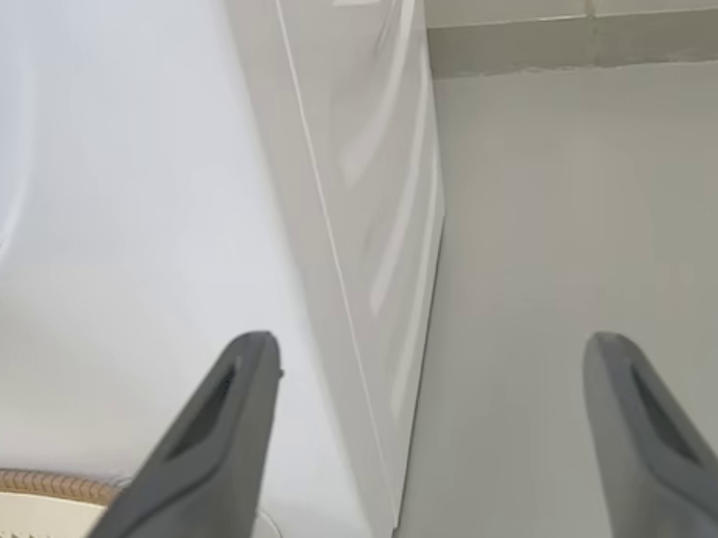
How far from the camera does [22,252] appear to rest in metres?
0.343

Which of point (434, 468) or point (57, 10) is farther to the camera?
point (434, 468)

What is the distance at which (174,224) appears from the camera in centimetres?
31.8

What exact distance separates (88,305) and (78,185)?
68mm

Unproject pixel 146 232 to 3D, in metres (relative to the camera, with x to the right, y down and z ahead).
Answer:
(-0.089, -0.015, 0.323)

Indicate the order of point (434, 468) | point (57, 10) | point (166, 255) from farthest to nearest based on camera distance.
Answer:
point (434, 468) > point (166, 255) > point (57, 10)

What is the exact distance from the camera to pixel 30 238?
338 mm

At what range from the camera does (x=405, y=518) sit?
0.548 metres

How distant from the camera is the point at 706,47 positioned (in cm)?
102.4

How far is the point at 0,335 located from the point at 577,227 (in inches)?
22.68

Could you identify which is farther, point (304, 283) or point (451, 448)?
point (451, 448)

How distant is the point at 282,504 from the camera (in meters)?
0.436

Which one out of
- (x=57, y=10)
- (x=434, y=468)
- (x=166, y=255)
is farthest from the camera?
(x=434, y=468)

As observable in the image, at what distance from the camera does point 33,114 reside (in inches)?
11.80

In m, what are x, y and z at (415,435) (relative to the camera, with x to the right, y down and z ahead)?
(0.041, 0.132, 0.605)

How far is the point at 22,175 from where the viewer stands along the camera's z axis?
0.319 metres

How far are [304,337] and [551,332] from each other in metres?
0.382

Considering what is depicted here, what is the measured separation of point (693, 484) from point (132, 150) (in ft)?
0.855

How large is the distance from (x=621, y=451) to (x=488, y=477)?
49.9 centimetres

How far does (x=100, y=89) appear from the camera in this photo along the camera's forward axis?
28.4 centimetres

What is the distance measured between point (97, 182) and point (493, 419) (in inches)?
15.55

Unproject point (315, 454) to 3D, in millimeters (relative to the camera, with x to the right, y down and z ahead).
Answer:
(-25, 97, 402)
